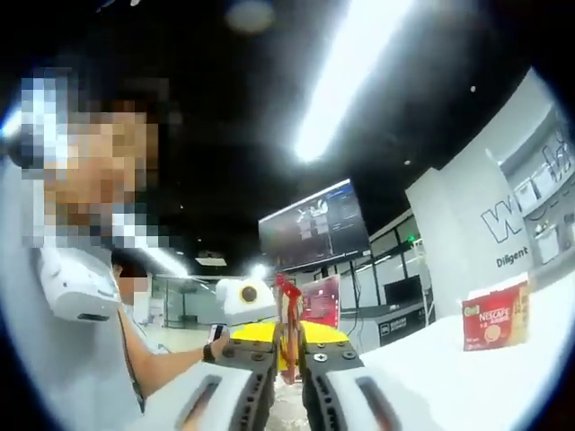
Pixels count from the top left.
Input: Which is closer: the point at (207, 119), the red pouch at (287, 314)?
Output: red pouch at (287, 314)
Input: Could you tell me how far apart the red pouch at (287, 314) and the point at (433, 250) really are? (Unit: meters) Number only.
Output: 2.94
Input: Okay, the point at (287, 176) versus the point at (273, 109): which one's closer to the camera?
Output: point at (273, 109)
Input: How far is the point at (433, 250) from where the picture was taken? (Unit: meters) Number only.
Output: 2.17
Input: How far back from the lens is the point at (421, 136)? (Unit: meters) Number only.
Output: 1.70
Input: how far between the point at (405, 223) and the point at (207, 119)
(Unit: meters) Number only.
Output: 3.94
